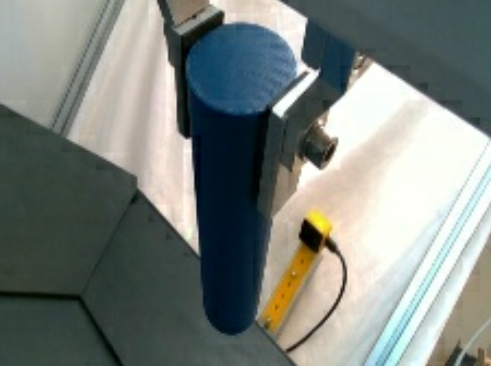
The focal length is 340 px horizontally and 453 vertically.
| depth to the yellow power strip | 22.9 inches. |
